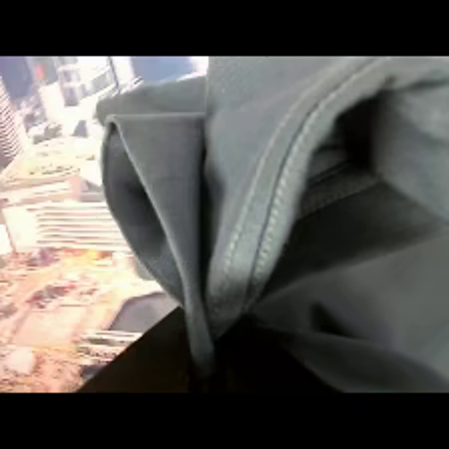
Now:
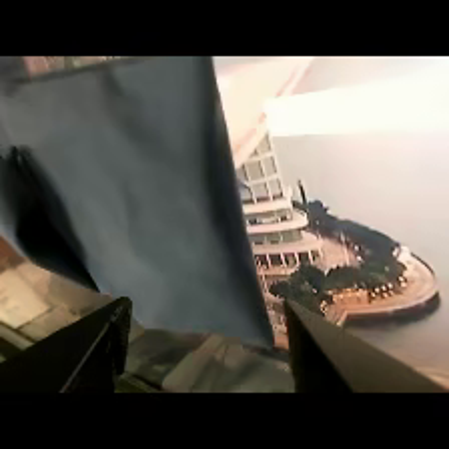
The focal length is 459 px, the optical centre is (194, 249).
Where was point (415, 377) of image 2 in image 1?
on the gripper
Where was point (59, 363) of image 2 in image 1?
on the gripper
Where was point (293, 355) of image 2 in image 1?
on the gripper
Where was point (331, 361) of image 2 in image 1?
on the gripper
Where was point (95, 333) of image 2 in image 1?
on the gripper
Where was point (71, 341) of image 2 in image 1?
on the gripper
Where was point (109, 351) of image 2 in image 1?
on the gripper
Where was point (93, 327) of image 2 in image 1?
on the gripper
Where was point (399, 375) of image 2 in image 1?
on the gripper
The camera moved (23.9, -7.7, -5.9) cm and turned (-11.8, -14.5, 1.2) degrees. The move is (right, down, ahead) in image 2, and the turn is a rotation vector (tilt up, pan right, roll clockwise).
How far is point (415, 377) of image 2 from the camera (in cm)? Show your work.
Match in image 1: it moves with the camera, so can't triangulate
Depth by eye ≈ 10.6 cm
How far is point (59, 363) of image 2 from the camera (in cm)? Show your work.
Match in image 1: it moves with the camera, so can't triangulate
Depth by eye ≈ 11.0 cm
